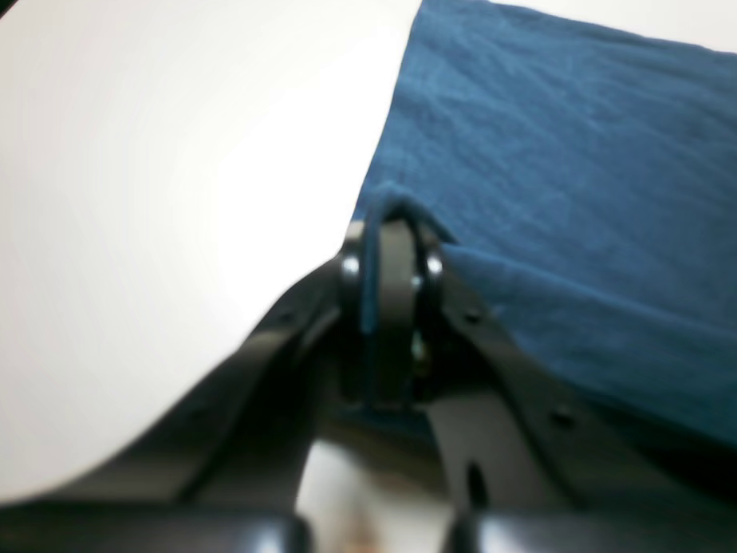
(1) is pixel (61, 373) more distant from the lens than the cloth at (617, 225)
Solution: no
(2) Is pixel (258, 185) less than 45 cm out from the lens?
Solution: yes
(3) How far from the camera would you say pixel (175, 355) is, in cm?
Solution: approximately 20.2 cm
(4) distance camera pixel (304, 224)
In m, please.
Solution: approximately 0.232 m
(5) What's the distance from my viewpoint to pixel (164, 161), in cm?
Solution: approximately 25.2 cm
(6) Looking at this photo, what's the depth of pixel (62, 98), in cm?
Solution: approximately 27.5 cm
